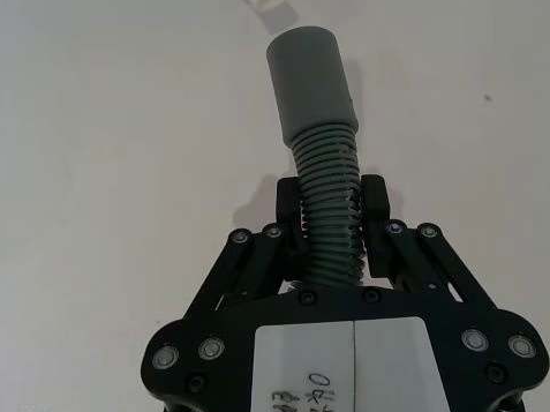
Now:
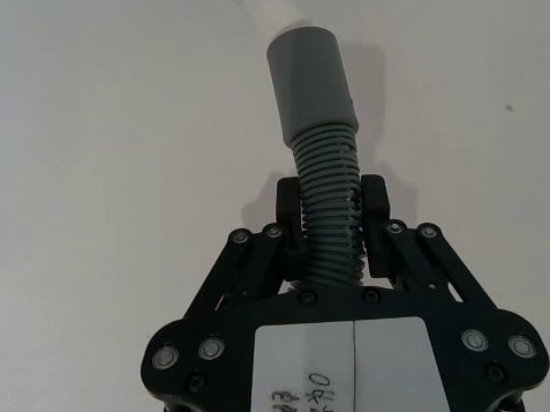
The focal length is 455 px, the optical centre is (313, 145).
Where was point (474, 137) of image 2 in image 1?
[459, 133]
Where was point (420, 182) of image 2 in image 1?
[409, 178]
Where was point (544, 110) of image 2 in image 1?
[524, 104]
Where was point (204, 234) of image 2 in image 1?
[200, 237]
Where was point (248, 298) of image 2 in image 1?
on the gripper
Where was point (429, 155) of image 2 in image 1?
[416, 151]
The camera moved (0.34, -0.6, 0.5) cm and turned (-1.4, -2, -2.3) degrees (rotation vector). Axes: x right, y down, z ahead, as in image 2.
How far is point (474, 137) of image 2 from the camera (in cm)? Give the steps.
Match in image 1: (459, 133)
Lens distortion: small
Without the rotation = (459, 133) rotated by (1.4, 2, 2.3) degrees = (477, 128)
Shift in y = 128 - 137 = -9 px, too small to triangulate
Estimated depth ≈ 27.4 cm
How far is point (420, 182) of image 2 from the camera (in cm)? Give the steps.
Match in image 1: (409, 178)
Lens distortion: small
Without the rotation = (409, 178) rotated by (1.4, 2, 2.3) degrees = (424, 171)
Shift in y = 171 - 182 = -11 px
Pixels from centre = 171 - 145 = 26 px
Depth = (focal length * move down - pixels from centre * move ahead) / shift = (455 * (-0.6) - 26 * 0.5) / (-11) = (-273 - 13) / (-11) = -286 / (-11) = 26.0 cm
